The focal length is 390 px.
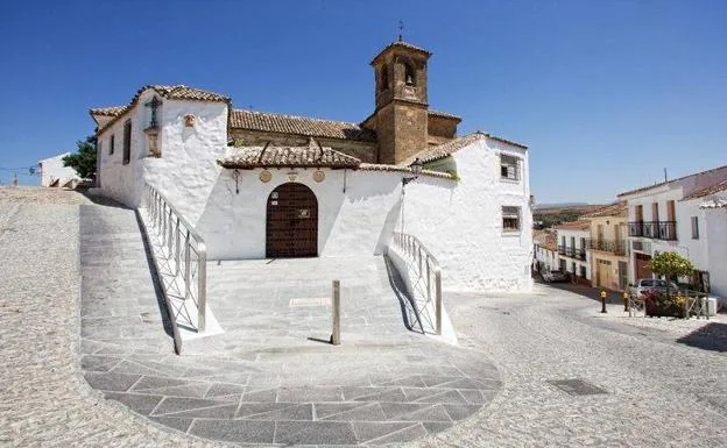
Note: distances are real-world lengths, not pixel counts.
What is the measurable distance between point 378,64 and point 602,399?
2142cm

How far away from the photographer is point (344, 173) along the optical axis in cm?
1313

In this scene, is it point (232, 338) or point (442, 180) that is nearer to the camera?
point (232, 338)

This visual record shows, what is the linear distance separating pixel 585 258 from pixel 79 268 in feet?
116

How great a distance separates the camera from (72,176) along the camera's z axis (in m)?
31.5

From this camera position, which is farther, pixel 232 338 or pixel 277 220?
pixel 277 220

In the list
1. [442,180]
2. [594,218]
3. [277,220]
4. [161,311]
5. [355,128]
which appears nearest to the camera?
[161,311]

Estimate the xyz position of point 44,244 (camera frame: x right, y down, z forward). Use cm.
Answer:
(-722, 48, 875)

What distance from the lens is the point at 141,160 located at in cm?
1220

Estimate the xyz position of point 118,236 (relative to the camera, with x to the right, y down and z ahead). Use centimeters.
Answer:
(-597, 31, 940)

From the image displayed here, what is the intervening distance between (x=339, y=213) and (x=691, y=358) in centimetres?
960

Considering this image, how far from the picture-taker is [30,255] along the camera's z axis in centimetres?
809

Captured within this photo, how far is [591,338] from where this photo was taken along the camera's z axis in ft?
29.3

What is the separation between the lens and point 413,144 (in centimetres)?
2088

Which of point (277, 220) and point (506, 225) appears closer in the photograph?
point (277, 220)

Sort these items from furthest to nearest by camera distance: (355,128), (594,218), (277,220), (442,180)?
(594,218)
(355,128)
(442,180)
(277,220)

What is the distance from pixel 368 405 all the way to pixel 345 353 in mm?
1692

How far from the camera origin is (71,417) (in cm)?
349

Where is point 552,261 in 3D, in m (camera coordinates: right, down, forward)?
(20.51, 4.04, 41.84)

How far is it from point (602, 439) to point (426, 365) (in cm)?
224

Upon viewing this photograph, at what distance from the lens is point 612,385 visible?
17.4ft

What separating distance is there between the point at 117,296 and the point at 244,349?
2.66 metres

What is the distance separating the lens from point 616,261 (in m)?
27.6
